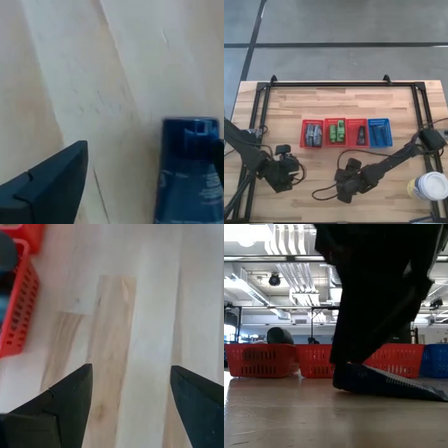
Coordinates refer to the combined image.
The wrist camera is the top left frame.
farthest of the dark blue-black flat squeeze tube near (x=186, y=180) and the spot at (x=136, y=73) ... The spot at (x=136, y=73).
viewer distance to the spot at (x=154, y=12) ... 5.8 inches.
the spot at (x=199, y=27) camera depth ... 5.6 inches.
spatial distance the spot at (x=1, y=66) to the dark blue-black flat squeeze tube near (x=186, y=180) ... 4.9 inches.
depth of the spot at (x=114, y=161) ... 5.4 inches.
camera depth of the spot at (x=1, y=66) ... 5.9 inches.
